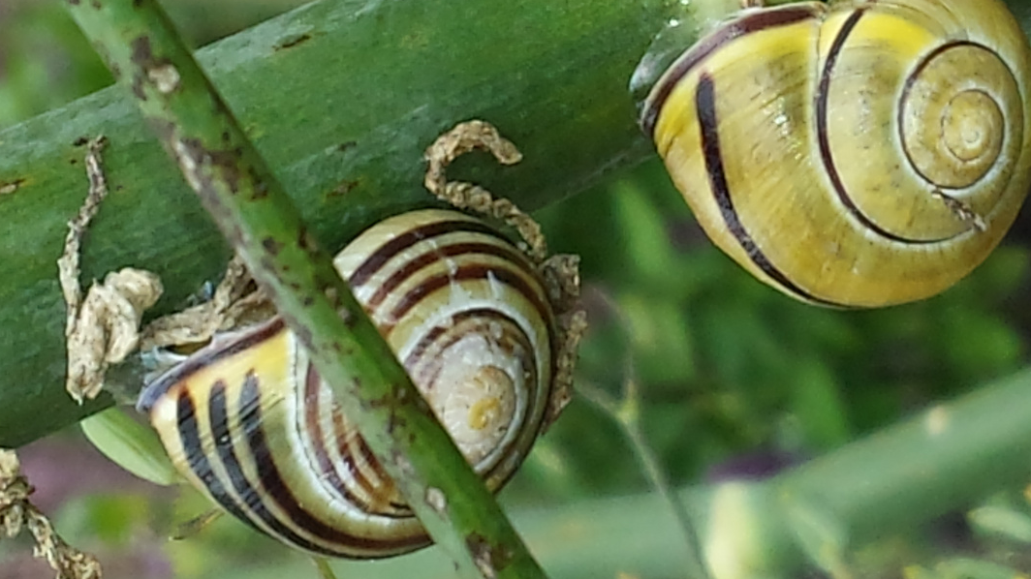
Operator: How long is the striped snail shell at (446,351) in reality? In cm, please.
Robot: about 2cm
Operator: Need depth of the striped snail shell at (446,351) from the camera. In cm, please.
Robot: about 11cm
